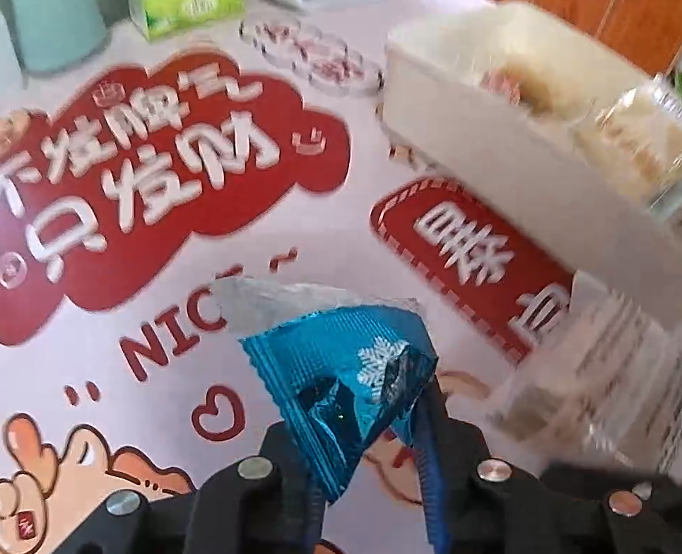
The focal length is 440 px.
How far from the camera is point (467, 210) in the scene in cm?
31.0

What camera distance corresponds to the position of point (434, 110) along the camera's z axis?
0.292 m

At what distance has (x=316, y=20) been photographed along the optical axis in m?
0.473

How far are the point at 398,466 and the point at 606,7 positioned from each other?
1945mm

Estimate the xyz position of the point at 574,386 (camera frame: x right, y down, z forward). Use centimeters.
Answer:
(8.4, 4.0, 13.7)

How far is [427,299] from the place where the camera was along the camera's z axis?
10.41 inches

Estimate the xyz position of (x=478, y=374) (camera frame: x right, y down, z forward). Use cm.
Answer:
(7.9, 5.7, 23.8)

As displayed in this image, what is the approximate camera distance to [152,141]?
12.85 inches

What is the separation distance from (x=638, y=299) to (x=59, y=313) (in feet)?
1.250

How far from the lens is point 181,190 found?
0.298 meters

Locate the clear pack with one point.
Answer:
[596,379]

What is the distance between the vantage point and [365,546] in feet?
0.598

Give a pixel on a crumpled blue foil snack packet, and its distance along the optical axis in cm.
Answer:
(341, 365), 8.5 cm

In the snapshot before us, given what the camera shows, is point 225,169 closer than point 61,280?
No

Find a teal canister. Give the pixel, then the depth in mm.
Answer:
(55, 12), 330 mm

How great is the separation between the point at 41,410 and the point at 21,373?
1.20 inches

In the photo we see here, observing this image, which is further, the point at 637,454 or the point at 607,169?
the point at 607,169

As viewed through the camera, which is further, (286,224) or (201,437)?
(286,224)

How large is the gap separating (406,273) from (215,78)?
0.278 m

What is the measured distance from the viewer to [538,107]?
377mm
